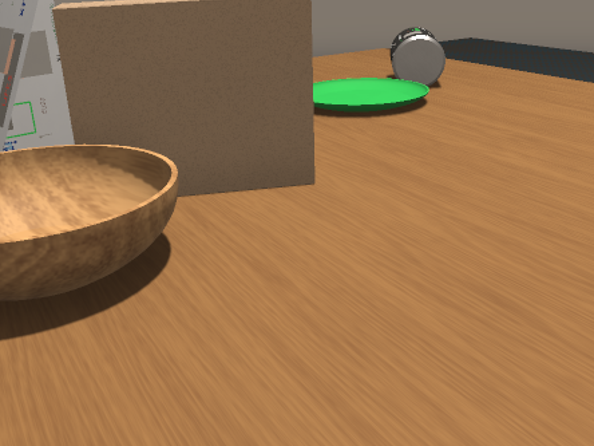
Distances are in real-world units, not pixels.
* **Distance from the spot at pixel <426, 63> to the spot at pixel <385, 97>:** 0.095 meters
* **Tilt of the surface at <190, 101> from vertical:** 0°
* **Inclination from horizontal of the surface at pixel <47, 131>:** 90°
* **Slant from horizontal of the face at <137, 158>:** 84°
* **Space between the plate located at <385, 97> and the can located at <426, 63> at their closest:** 0.009 meters
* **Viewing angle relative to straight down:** 68°
